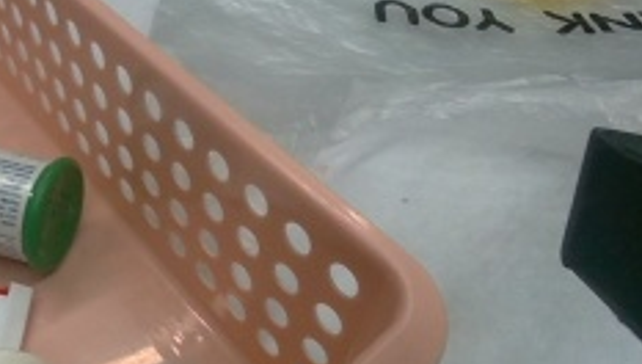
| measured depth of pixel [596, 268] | 0.084 metres. |
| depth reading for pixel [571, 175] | 0.282 metres. |
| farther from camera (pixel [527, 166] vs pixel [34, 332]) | Pixel [527, 166]. |
